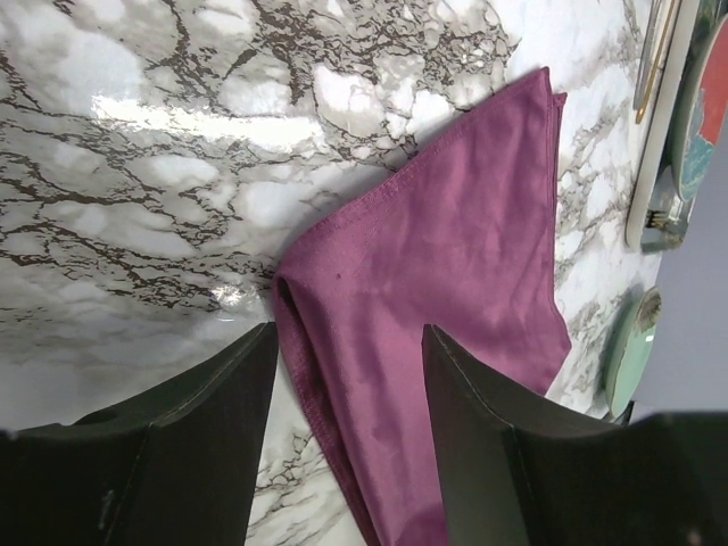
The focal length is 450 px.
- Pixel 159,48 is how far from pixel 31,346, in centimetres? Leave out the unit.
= 8.9
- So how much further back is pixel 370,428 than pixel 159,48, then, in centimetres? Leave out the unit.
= 10.0
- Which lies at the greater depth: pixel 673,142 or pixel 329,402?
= pixel 673,142
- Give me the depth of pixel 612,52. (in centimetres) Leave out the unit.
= 36.2
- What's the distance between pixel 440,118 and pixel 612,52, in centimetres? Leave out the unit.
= 24.1
